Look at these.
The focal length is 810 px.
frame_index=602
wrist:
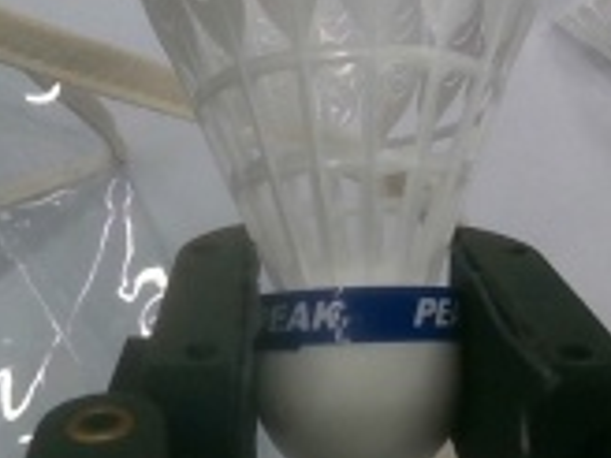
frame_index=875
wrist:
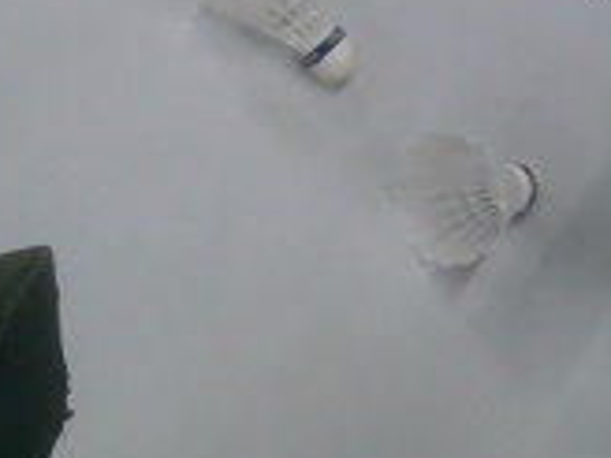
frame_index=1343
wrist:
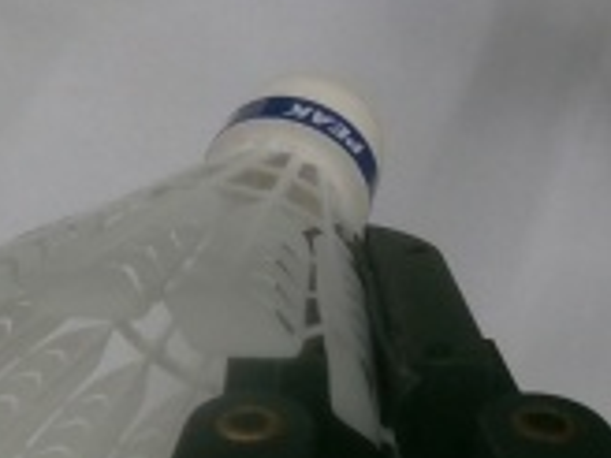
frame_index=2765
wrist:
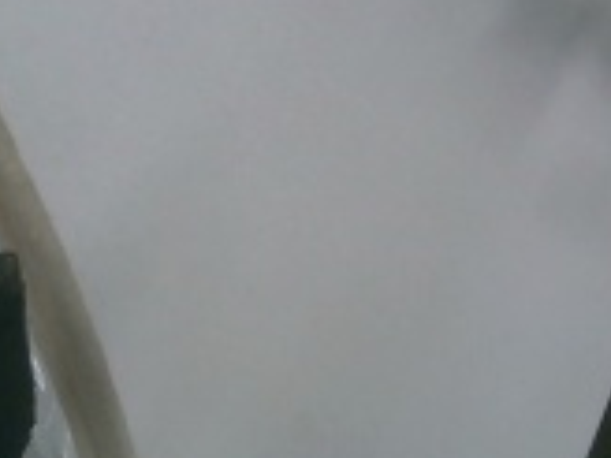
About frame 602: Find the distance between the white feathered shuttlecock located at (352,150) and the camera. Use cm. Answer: 8.9 cm
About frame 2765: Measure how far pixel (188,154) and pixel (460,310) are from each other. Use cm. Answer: 12.2 cm
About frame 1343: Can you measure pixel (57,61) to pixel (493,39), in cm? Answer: 16.6 cm
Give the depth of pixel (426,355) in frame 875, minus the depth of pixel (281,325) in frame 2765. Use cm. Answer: 9.8 cm
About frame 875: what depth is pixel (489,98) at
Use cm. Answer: 46.5 cm
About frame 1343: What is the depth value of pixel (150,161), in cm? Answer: 24.9 cm
